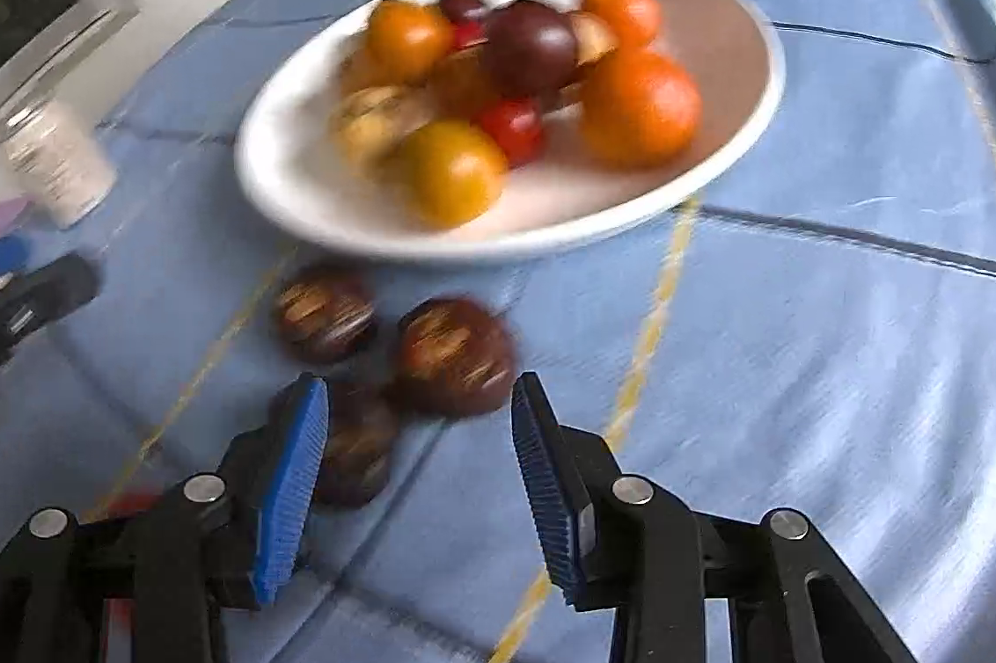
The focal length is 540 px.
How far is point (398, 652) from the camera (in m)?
0.119
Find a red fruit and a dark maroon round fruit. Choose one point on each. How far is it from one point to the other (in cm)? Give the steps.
Red fruit: pixel (513, 120), depth ≈ 19.9 cm
Dark maroon round fruit: pixel (532, 46), depth ≈ 18.2 cm
Gap across the image ≈ 2.5 cm
Depth gap = 19.9 - 18.2 = 1.7 cm
Straight-line distance = sqrt(gap across the image^2 + depth gap^2) = sqrt(2.5^2 + 1.7^2) = 3.0 cm
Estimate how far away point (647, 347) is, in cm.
15.8
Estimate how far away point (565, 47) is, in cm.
18.1
